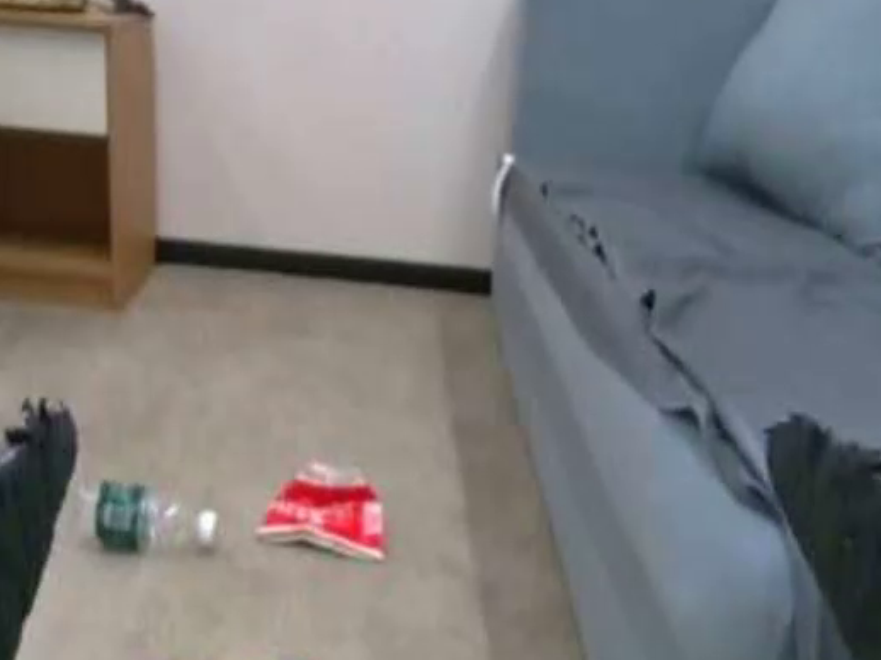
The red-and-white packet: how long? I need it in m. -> 0.150 m
